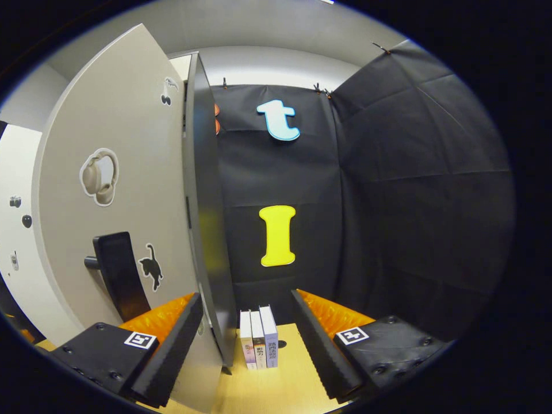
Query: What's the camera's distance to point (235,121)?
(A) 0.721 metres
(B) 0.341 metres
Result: A
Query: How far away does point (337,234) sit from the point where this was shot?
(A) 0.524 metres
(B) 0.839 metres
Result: B
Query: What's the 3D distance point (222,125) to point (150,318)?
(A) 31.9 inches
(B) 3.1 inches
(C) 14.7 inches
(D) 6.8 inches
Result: A
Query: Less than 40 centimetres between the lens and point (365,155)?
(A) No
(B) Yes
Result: A
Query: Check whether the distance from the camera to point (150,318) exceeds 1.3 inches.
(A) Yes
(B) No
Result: A
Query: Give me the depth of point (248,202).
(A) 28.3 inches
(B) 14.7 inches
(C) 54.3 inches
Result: A
